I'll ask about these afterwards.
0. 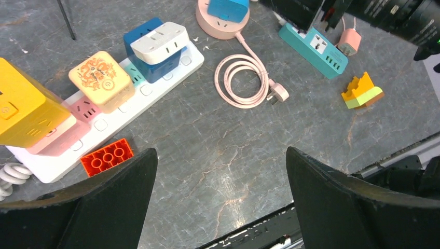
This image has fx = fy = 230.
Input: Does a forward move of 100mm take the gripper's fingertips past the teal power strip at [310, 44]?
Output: No.
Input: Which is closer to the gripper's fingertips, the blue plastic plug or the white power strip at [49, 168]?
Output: The blue plastic plug.
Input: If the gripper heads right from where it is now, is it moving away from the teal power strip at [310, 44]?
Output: No.
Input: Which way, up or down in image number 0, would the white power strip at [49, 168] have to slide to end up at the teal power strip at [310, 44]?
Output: Up.
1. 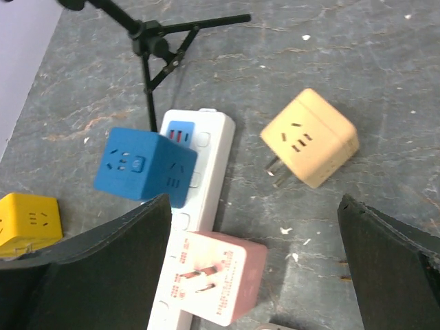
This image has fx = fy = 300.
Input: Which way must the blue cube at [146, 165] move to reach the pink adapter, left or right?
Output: Right.
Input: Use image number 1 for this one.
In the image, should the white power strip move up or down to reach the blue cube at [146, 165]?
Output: Up.
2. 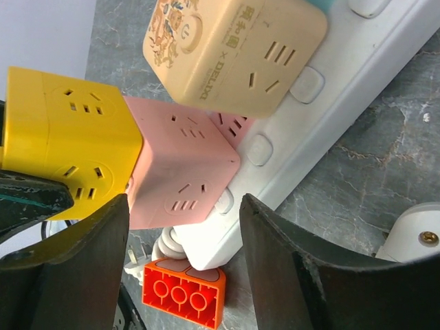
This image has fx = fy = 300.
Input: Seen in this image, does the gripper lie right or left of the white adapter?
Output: Left.
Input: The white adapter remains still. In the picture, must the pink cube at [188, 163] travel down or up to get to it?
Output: Up.
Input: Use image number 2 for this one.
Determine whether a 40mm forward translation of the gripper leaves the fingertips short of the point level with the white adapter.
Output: No.
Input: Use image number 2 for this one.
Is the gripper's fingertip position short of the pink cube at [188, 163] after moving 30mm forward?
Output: No.
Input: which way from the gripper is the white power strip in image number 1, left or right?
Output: Left.
